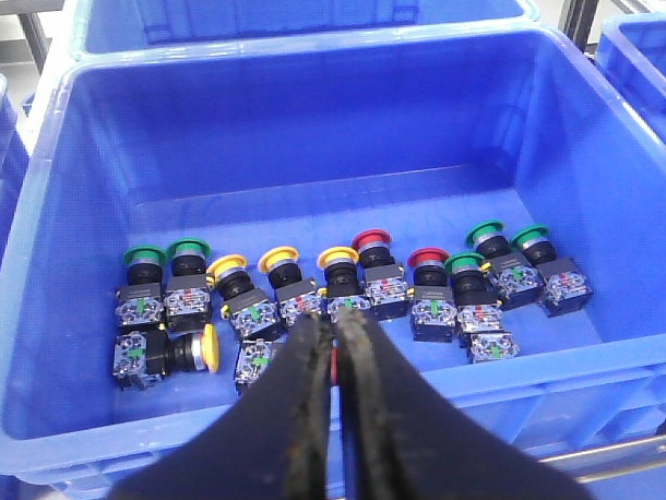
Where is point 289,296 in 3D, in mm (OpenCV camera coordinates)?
(-36, 38, 444)

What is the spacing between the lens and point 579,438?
37.5cm

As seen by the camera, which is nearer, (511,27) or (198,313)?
(198,313)

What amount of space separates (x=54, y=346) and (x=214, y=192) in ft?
0.855

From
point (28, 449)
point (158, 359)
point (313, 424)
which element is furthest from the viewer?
point (158, 359)

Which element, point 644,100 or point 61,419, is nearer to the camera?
point 61,419

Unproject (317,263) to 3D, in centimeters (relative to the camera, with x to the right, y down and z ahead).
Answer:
(-1.4, 1.2, 48.0)

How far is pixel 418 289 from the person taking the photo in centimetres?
45.4

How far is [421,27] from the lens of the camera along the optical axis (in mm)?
474

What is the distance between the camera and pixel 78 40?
45.9 centimetres

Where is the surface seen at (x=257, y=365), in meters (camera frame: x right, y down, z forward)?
(-0.057, 0.086, 0.407)

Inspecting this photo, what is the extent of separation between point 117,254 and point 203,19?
404mm

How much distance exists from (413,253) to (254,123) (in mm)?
188

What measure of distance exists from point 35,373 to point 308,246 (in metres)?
0.272

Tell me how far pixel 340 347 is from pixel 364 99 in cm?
41.3

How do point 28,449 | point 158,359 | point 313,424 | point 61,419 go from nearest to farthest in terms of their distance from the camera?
point 313,424 < point 28,449 < point 61,419 < point 158,359

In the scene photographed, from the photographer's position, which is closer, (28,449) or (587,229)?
(28,449)

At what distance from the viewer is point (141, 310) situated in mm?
432

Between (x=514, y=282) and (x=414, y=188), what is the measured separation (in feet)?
0.517

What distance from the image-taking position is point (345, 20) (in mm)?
752

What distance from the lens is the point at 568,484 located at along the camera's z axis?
56 millimetres

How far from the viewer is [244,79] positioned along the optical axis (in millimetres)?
454

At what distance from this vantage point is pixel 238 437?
68 mm
